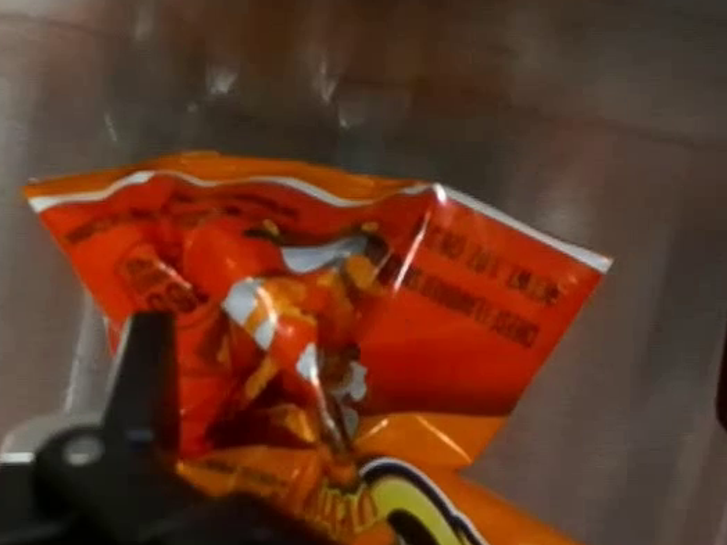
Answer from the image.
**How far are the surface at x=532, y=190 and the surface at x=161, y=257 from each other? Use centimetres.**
approx. 9.0 centimetres

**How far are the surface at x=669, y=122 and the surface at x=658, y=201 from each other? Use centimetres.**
approx. 1.7 centimetres

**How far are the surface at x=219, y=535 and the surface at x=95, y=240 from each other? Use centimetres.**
approx. 9.6 centimetres

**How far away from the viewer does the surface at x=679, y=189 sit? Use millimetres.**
approx. 229 millimetres

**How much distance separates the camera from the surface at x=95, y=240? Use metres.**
approx. 0.177 metres

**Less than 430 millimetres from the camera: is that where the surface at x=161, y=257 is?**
yep

